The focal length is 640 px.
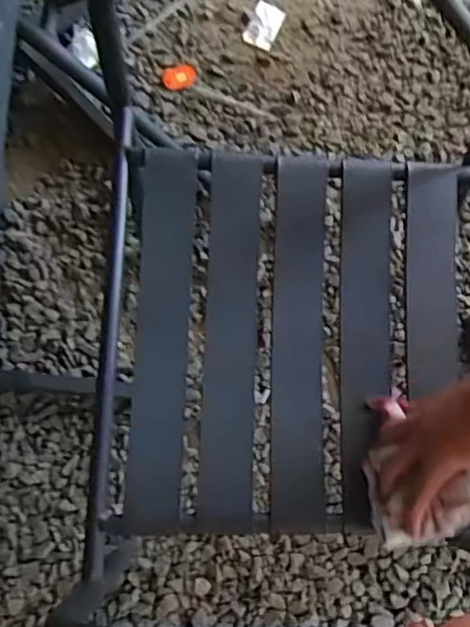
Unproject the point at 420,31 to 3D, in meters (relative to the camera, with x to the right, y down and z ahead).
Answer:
(0.348, -0.527, 1.219)

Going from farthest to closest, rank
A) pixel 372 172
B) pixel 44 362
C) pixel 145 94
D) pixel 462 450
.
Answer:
pixel 145 94, pixel 44 362, pixel 372 172, pixel 462 450

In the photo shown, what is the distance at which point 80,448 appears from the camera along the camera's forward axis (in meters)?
1.053

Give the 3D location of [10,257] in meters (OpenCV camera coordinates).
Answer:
(-0.389, -0.096, 1.130)

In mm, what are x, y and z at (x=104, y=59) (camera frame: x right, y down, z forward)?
(-237, -461, 1207)

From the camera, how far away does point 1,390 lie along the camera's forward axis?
104.9 cm

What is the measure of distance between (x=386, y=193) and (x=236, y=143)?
1.818 feet

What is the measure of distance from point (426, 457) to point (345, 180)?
1.011 feet

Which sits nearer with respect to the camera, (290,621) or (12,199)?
(290,621)

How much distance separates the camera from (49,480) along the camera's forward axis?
1.037 metres

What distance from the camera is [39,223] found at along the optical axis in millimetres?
1159

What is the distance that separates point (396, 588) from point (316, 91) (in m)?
0.888

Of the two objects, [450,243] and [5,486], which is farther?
[5,486]

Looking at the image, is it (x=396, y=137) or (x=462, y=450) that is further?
(x=396, y=137)

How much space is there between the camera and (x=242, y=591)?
987 mm

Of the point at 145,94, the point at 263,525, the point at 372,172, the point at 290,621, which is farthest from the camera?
the point at 145,94

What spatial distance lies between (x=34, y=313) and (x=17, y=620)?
499 mm

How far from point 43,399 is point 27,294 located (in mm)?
190

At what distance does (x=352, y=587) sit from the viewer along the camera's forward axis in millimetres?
982

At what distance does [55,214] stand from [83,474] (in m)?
0.465

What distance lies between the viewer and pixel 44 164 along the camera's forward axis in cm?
119.1

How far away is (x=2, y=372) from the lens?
3.356 ft

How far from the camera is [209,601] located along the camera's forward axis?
0.982 m
